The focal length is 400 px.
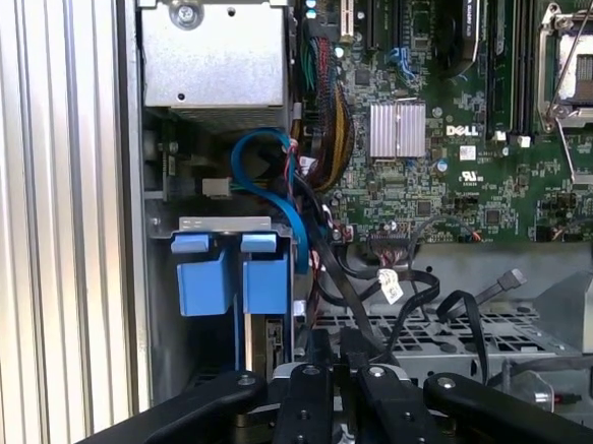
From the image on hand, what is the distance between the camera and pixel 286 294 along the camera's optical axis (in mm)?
195

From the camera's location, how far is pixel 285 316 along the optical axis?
20.3 centimetres

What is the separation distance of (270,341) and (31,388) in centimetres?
29.3

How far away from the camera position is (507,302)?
13.48 inches

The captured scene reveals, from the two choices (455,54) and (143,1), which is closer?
(143,1)

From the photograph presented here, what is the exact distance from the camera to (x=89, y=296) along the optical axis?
357 mm

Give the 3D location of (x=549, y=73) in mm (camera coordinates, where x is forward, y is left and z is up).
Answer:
(316, -203, 119)

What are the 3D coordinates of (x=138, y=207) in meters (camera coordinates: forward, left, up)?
(0.180, 0.071, 0.006)

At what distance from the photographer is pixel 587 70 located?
1.038ft

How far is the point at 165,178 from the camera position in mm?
201

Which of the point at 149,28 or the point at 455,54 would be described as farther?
the point at 455,54

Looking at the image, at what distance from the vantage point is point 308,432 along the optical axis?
84mm

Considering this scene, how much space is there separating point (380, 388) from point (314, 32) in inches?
8.54

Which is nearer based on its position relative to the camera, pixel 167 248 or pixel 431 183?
pixel 167 248

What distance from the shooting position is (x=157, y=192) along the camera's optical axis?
19.9cm

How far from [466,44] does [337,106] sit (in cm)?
9.5

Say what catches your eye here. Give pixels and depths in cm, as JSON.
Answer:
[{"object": "finned heat sink", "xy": [398, 129], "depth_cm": 31.3}]

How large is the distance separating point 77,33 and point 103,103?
62 mm
